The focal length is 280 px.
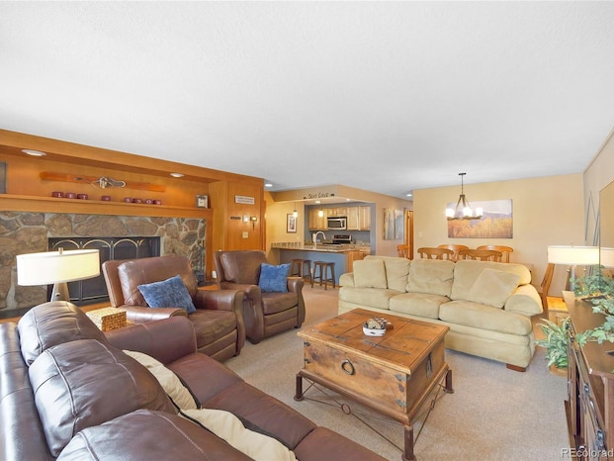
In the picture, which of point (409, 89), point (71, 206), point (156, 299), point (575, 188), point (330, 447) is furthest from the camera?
point (575, 188)

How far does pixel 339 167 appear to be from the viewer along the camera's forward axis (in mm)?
4563

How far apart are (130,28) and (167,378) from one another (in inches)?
67.3

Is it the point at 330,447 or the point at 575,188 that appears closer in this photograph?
the point at 330,447

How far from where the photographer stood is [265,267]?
3.88m

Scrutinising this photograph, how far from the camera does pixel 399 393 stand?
1713 millimetres

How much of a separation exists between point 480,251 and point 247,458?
5.02m

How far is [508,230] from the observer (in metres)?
5.69

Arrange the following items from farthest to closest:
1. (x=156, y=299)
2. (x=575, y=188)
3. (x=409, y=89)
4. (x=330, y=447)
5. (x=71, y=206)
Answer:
(x=575, y=188) > (x=71, y=206) > (x=156, y=299) > (x=409, y=89) > (x=330, y=447)

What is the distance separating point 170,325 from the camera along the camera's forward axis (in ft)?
6.40

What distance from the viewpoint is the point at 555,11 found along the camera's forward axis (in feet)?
4.25

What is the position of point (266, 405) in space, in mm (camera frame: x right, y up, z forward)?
(-199, -859, 1402)

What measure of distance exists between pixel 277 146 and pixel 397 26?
2240 millimetres

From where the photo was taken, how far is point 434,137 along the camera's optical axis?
9.98ft

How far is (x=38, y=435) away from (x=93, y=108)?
263 centimetres

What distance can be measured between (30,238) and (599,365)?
17.8 feet

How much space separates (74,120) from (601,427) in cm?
407

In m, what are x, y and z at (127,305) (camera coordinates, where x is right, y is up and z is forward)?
(-1.68, -0.70, 2.67)

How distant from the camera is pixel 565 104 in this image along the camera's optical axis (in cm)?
222

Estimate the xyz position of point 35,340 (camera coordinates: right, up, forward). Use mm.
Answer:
(-983, -399, 1034)

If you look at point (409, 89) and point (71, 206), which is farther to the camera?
point (71, 206)

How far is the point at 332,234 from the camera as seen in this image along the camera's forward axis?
902 centimetres

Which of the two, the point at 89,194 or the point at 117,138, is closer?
the point at 117,138
